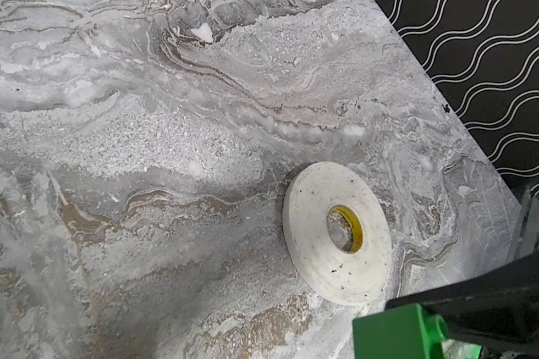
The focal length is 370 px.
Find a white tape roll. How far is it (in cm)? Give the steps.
Pixel: (347, 276)
Edges: (315, 163), (358, 304)
Apparent size = sqrt((358 - 315)^2 + (304 - 163)^2) = 147 px
True size: about 11.9 cm
Depth = focal length * true size / apparent size = 370 * 11.9 / 147 = 30.0 cm
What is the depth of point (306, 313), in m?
0.29
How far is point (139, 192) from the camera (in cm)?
25.2
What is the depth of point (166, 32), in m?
0.31
